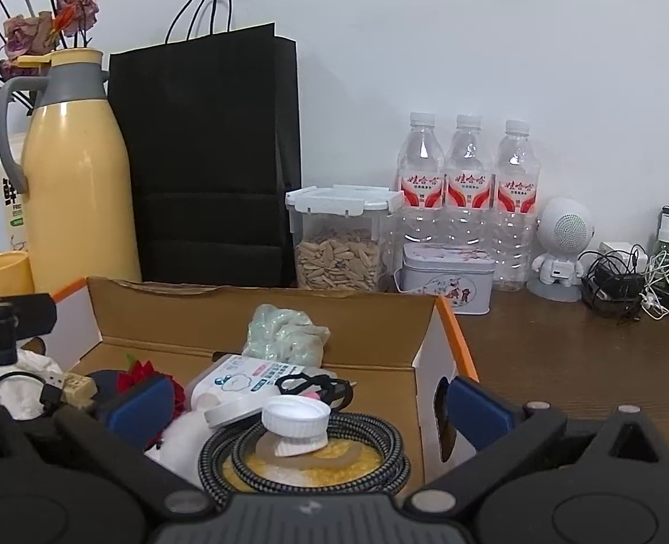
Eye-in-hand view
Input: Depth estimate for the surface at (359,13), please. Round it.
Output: Somewhere near 20 in.
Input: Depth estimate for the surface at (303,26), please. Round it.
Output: Somewhere near 20 in.
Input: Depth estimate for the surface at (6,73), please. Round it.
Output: Somewhere near 15 in.
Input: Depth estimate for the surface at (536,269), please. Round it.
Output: Somewhere near 21 in.
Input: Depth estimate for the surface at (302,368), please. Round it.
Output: Somewhere near 11 in.
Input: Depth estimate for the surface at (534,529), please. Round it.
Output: Somewhere near 2 in.
